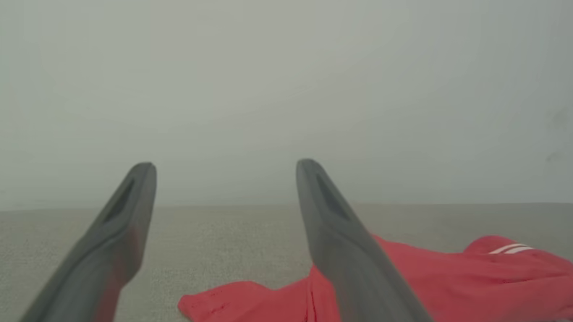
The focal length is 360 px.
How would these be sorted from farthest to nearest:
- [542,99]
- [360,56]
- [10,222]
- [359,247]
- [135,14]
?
[542,99], [360,56], [135,14], [10,222], [359,247]

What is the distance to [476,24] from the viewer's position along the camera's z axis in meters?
0.671

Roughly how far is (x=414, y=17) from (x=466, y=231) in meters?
0.371

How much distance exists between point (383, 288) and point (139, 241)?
5.7 cm

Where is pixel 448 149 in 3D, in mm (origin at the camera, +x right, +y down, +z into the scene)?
(323, -24, 754)

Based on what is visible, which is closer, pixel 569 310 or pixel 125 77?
pixel 569 310

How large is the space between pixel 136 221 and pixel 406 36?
2.165 ft

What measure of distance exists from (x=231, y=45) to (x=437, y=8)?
36.8cm

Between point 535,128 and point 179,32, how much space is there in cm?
74.0

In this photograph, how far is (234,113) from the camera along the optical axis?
624 mm

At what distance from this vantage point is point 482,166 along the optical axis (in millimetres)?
790

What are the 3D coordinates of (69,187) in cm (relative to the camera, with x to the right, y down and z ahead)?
(-39.9, 5.1, 60.9)

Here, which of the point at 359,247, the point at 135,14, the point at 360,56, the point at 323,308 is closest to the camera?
the point at 359,247

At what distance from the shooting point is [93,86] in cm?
55.5

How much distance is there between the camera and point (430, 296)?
0.301m

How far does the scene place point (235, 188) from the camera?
67.8 cm

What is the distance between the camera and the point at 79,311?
0.198 feet

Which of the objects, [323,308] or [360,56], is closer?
[323,308]

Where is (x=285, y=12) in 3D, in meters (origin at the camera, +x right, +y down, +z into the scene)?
(-0.002, -0.247, 0.583)

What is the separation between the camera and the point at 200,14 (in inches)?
21.78

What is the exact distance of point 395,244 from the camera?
1.254 feet

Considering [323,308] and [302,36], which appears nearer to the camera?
[323,308]

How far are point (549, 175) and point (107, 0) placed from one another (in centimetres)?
96.3
